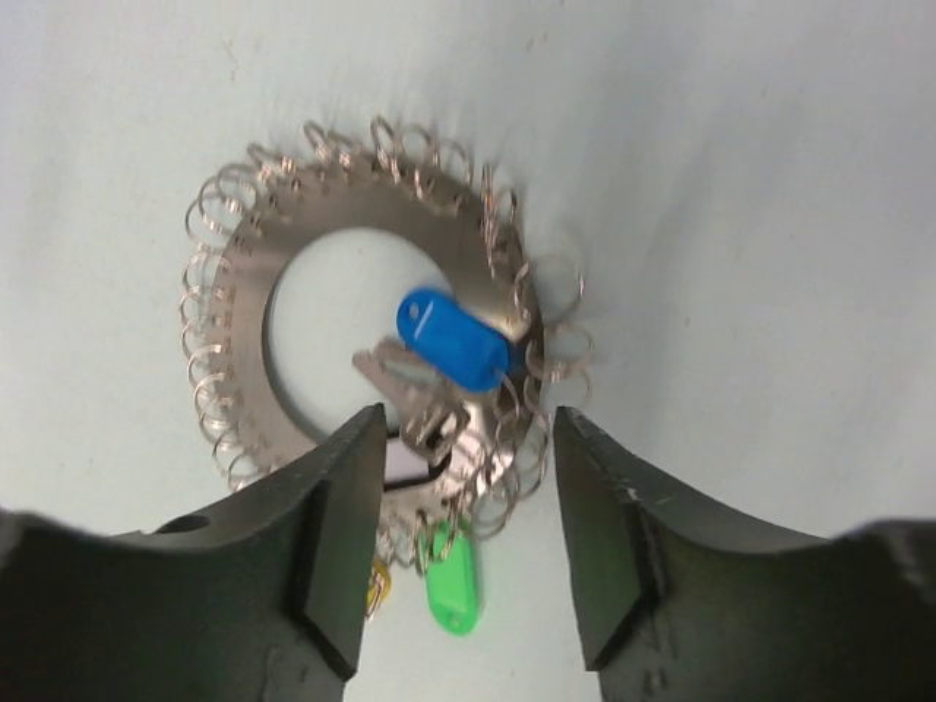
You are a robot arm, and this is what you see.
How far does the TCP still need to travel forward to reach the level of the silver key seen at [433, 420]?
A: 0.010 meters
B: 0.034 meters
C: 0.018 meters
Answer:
B: 0.034 meters
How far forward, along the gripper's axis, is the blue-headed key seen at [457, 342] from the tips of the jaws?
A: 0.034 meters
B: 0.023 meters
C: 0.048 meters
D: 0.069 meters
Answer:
C: 0.048 meters
